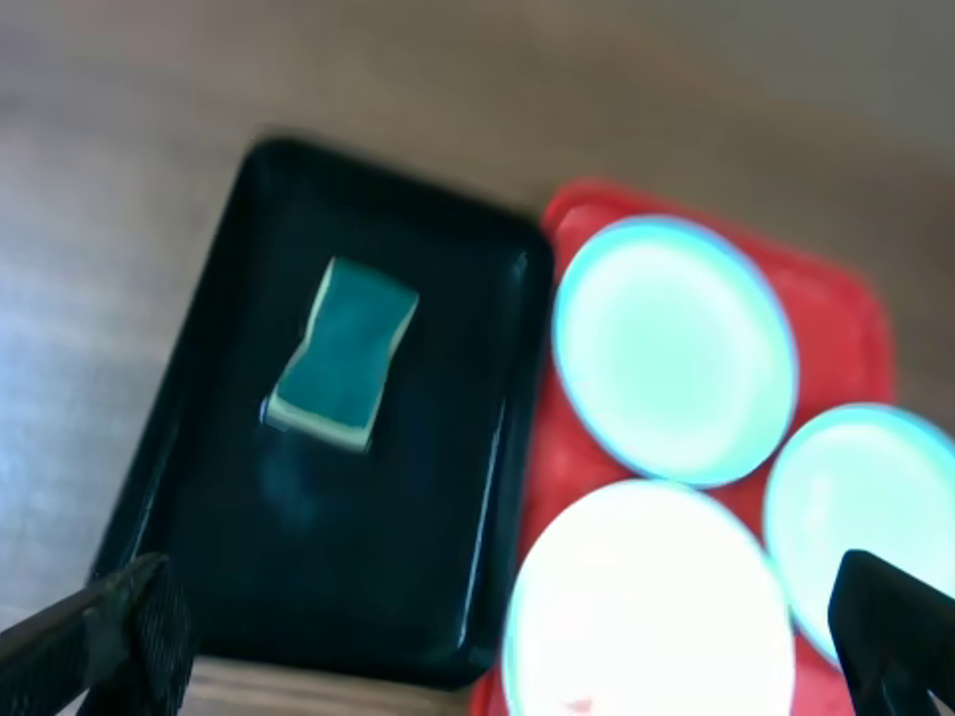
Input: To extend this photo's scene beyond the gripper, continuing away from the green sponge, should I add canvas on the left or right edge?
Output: right
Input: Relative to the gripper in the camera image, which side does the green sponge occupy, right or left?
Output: left
